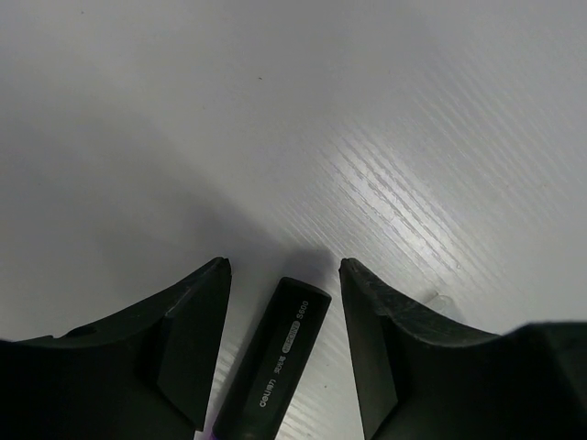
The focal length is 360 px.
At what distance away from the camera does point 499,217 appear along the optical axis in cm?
16.8

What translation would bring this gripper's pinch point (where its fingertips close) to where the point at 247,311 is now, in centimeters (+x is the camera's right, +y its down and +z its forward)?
(-1.5, 2.1, 0.5)

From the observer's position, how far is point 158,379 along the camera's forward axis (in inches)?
3.03

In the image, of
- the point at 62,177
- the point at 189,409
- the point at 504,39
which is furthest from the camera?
the point at 504,39

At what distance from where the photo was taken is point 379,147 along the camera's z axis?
15.3cm

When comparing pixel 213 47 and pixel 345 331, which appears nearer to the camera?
pixel 213 47

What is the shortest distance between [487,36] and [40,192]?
0.194m

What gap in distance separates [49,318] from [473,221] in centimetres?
18.7

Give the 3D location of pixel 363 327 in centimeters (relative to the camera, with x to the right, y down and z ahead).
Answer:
(1.9, 2.9, 10.0)

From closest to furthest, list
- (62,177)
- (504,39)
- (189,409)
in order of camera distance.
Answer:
1. (189,409)
2. (62,177)
3. (504,39)

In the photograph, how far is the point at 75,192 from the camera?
137 mm

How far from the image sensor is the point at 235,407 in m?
0.146

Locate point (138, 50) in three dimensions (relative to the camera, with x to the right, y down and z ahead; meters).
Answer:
(-0.059, -0.065, 0.133)

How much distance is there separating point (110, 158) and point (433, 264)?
145mm

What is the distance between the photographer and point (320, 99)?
14.7cm

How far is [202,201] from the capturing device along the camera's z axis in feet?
0.475

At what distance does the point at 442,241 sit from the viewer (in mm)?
165

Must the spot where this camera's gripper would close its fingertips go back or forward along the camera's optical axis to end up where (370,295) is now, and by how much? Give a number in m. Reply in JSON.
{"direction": "back", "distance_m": 0.050}

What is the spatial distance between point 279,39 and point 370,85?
0.041m

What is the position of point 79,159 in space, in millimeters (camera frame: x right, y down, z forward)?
(-82, -25, 135)

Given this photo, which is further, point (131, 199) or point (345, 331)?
point (345, 331)

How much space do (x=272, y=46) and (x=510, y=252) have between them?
14.4cm

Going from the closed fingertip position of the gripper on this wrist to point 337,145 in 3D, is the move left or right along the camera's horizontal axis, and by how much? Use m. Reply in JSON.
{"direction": "right", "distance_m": 0.023}

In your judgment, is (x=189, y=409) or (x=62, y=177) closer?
(x=189, y=409)

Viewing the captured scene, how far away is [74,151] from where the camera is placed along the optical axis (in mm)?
135

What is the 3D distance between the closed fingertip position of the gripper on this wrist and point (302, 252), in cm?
1.1

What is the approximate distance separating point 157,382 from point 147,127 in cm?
9.8
